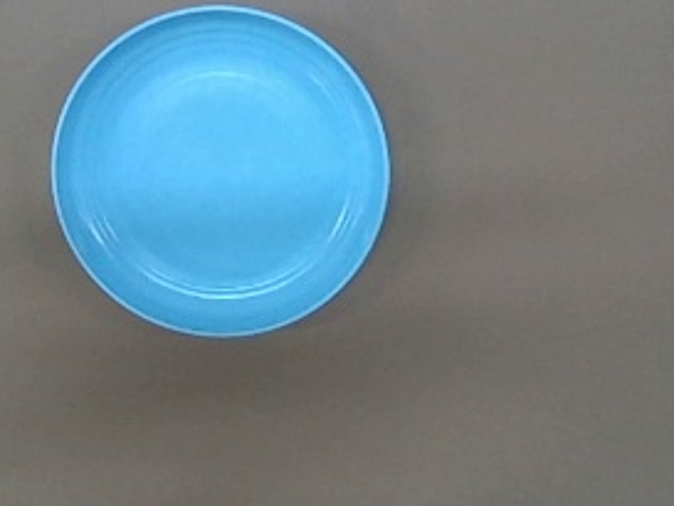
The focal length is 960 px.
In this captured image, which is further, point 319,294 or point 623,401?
point 623,401

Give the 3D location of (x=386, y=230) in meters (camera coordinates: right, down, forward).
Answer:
(0.030, -0.014, 0.596)

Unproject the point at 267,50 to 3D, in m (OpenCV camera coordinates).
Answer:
(-0.041, -0.119, 0.553)

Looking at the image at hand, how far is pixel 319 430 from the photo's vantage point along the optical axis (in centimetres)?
62.7

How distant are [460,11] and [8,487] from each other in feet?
1.367

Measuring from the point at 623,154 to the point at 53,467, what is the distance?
0.412 meters

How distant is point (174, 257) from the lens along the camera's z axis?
1.911ft

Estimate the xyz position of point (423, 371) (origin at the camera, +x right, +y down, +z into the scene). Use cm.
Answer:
(5.4, 7.5, 62.2)

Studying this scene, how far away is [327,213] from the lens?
582 millimetres

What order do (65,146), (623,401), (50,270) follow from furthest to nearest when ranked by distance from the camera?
(623,401)
(50,270)
(65,146)

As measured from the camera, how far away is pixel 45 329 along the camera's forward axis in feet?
1.956

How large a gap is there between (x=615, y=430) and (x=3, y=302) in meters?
0.401

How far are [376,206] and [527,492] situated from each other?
22.5 centimetres

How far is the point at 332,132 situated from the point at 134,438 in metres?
0.235

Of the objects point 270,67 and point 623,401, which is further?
point 623,401

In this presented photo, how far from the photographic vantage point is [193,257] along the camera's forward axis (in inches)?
22.99

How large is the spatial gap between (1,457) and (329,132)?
29.9 cm

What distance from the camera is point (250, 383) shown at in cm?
61.6

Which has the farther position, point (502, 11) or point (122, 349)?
point (122, 349)

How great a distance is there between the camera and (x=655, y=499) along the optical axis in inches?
25.87

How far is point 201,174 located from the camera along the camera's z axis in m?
0.573

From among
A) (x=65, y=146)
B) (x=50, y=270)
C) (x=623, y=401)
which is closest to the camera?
(x=65, y=146)

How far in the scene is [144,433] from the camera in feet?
2.033
